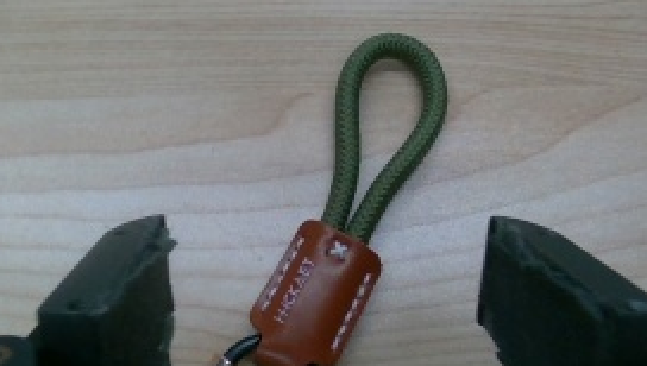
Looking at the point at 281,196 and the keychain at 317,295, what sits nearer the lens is the keychain at 317,295.
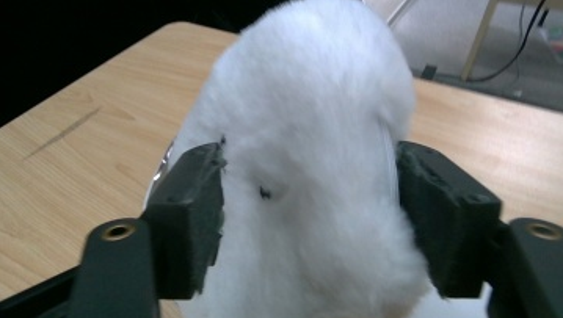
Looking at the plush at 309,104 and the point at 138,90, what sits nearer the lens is the plush at 309,104.
